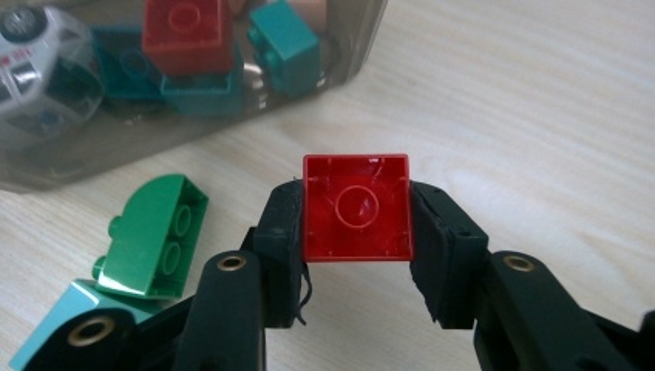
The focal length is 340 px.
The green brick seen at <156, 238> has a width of 3.5 centimetres.
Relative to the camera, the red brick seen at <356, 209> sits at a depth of 9.8 centimetres.
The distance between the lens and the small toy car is 13.6 centimetres.
